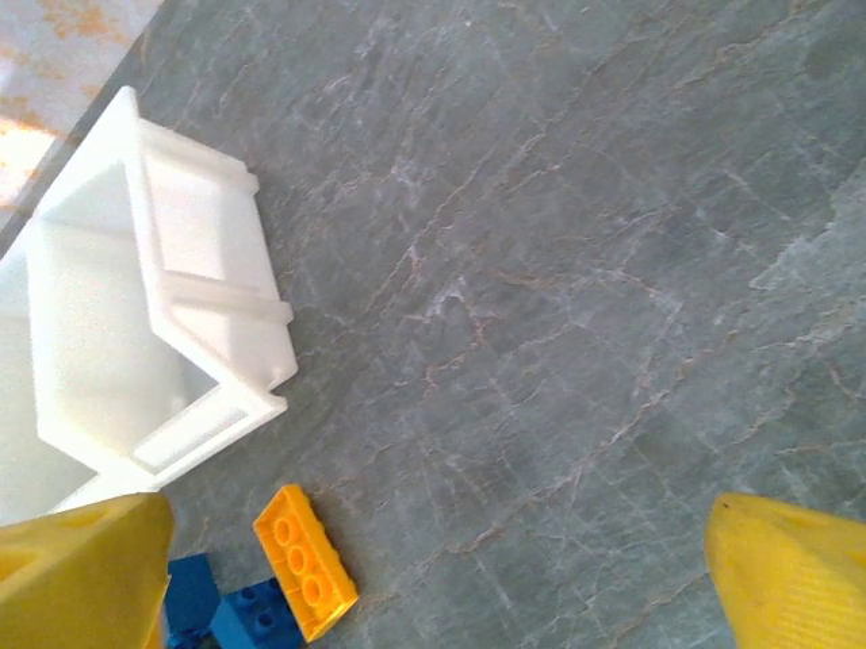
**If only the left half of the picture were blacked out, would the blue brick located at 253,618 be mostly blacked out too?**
yes

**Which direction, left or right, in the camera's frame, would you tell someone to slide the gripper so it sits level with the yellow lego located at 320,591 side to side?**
left

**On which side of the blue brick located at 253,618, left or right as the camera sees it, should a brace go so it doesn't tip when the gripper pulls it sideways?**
right

